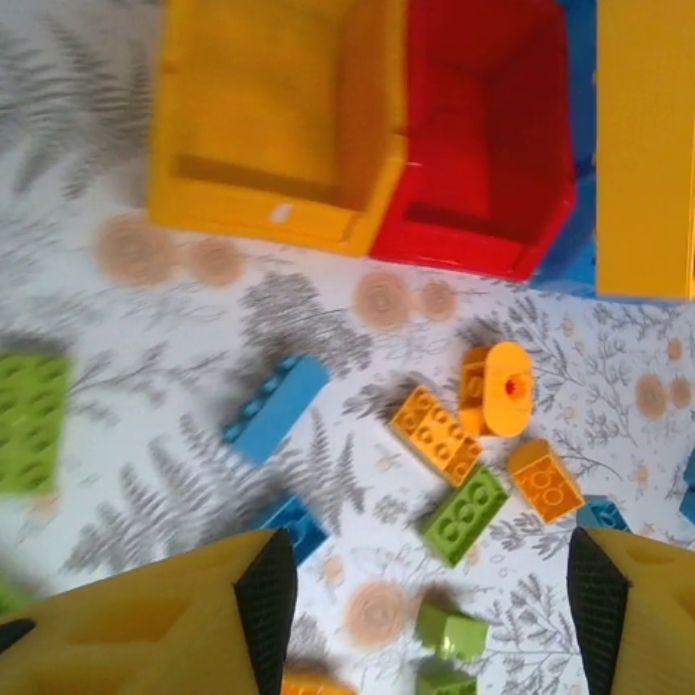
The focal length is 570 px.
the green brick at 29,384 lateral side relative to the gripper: left
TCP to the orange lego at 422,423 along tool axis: 22.6 centimeters
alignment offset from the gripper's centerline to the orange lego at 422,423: left by 0.3 centimeters, then down by 12.4 centimeters
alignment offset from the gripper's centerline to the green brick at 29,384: left by 18.1 centimeters, then down by 5.4 centimeters
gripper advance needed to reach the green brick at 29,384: 15.1 centimeters
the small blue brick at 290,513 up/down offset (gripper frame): down by 14.2 centimeters
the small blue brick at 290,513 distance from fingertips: 23.1 centimeters
